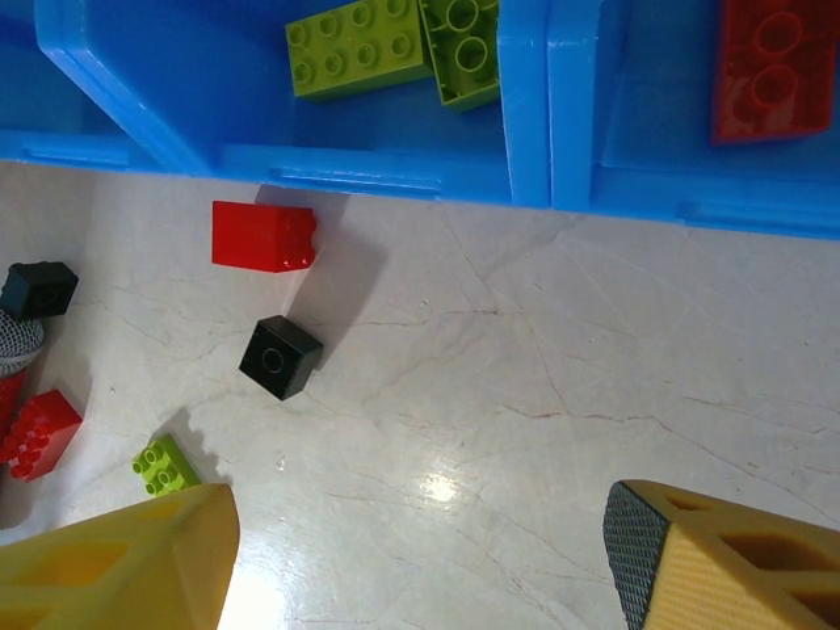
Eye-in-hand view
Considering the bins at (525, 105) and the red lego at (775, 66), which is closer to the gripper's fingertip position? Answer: bins
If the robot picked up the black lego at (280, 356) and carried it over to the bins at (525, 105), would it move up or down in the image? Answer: up
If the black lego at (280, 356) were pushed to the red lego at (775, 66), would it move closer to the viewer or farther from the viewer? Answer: closer
